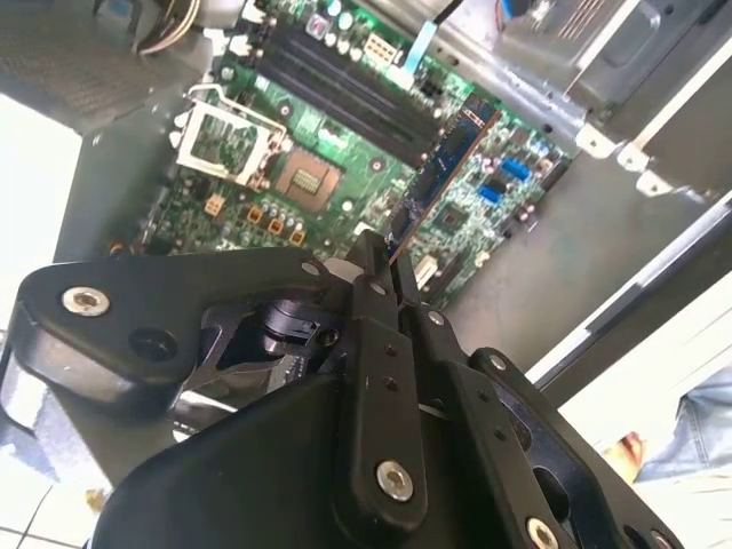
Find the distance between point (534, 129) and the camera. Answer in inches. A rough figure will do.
13

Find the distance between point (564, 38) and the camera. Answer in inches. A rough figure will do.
8

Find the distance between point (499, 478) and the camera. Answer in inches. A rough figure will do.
3

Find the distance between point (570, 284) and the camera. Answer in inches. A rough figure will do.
11

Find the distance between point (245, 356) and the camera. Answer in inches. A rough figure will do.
4

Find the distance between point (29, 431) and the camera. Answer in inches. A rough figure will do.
3

